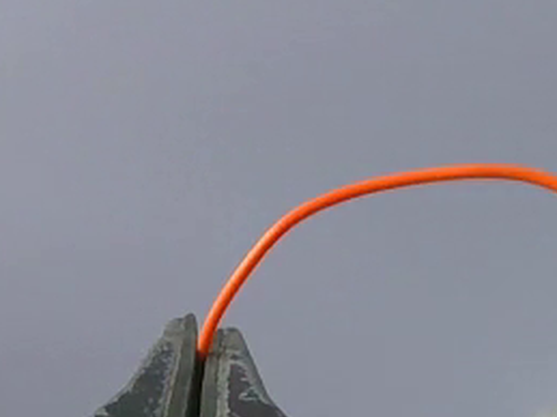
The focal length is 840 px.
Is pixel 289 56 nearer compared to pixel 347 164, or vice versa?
pixel 289 56

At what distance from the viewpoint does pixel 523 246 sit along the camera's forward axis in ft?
2.469

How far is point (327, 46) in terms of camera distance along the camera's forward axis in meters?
0.650

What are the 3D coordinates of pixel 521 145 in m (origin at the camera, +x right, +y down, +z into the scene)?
(0.202, -0.053, 0.715)

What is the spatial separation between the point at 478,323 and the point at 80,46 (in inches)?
16.81

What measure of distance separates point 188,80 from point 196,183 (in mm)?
84

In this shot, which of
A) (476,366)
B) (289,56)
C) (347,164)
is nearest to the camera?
(289,56)

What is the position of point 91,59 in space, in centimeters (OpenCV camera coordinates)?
(-13.7, -10.9, 61.6)

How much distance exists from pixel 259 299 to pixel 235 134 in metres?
0.150

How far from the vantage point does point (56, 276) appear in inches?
26.68

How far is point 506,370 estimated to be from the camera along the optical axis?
79.7 centimetres

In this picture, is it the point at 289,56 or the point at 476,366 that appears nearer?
the point at 289,56

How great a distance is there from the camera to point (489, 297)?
2.513 ft

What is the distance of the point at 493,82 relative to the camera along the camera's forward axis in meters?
0.689

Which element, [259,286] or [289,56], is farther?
[259,286]

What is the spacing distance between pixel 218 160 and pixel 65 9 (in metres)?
0.162

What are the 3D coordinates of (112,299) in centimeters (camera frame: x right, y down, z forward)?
(-13.8, 7.6, 69.5)

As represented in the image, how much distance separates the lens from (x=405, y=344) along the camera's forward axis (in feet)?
2.517

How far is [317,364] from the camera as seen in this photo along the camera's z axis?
2.487 feet

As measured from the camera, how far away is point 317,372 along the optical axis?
762 mm

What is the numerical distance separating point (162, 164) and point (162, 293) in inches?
4.51

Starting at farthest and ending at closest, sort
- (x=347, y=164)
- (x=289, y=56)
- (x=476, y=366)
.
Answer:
(x=476, y=366), (x=347, y=164), (x=289, y=56)

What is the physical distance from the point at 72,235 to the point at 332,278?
0.733ft
